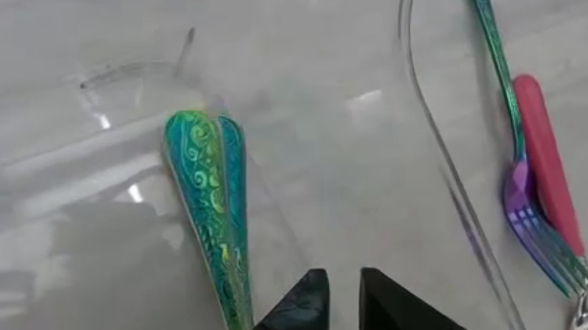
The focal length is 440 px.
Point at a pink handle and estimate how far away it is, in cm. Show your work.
Location: (544, 158)
Endpoints: (522, 76), (567, 244)
Apparent size = √((567 - 522)² + (244 - 76)²) = 174 px
Physical size ≈ 8.9 cm
Depth = focal length × physical size / apparent size = 440 × 8.9 / 174 = 22.5 cm
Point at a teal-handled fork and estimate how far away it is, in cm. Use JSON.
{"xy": [544, 244], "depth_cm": 21.9}
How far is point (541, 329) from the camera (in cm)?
22.4
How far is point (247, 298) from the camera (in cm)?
15.8
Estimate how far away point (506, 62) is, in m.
0.222
